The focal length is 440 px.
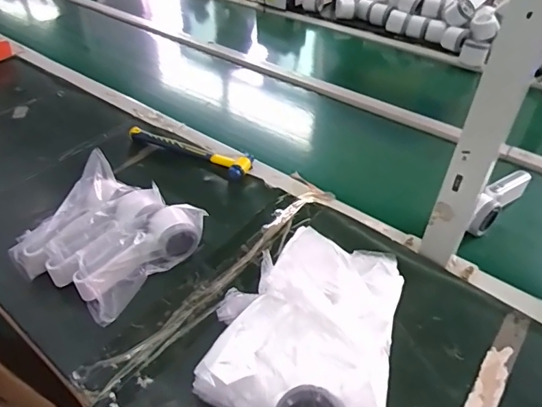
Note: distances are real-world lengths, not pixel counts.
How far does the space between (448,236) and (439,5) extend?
0.897 m

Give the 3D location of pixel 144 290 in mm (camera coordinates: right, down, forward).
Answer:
(-163, 112, 568)

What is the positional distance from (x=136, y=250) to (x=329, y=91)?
61.7 cm

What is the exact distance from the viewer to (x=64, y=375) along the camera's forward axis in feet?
1.570

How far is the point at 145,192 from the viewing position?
59.8cm

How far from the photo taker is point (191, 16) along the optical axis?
1.960 metres

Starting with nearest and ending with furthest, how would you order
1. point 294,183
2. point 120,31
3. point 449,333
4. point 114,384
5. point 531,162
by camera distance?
point 114,384
point 449,333
point 294,183
point 531,162
point 120,31

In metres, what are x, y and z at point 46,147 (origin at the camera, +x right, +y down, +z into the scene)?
(-0.417, -0.104, 0.801)

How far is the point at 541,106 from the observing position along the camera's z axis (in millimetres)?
1079

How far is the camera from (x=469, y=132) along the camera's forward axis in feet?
1.598

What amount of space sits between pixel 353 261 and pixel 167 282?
24.3 cm

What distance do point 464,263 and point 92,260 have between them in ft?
1.596

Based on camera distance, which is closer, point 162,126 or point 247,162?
point 247,162

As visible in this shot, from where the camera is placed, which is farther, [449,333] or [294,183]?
[294,183]

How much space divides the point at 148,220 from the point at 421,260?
0.367 metres

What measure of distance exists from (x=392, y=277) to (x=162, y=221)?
29.9 centimetres

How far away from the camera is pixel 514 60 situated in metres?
0.442

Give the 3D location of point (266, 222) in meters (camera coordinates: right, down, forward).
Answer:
(-0.008, 0.028, 0.663)

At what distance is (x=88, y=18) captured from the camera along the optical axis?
1.402 m

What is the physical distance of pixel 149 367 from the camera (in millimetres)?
487

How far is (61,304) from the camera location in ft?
1.815

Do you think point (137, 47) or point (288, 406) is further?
point (137, 47)

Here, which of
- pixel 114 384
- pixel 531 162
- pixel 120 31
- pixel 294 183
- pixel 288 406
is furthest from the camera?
pixel 120 31
